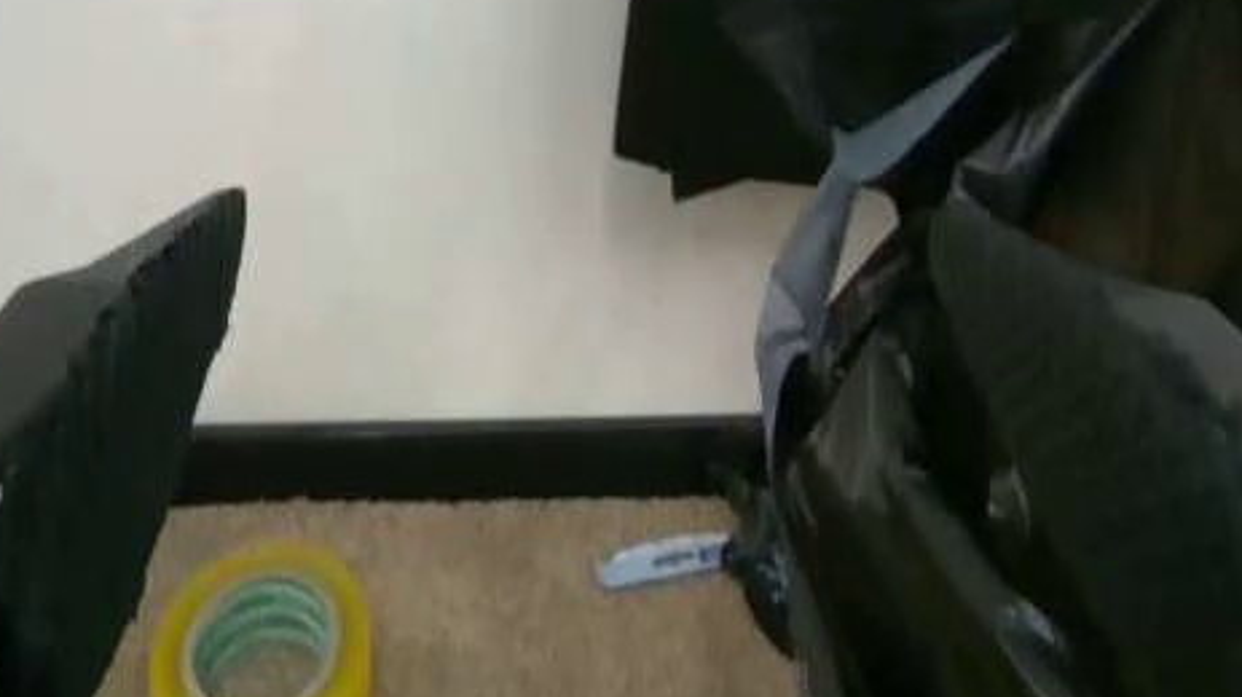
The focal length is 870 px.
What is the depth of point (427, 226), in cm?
57.0
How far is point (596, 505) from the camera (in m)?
0.649
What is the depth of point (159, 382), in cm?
9.7
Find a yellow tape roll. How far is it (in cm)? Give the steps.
Location: (277, 593)
Edges: (151, 667), (371, 667)
Size in the image = 371 - 151 = 220 px
Actual size: about 12.1 cm
Distance from the camera = focal length * actual size / size in the image = 870 * 12.1 / 220 = 47.9 cm
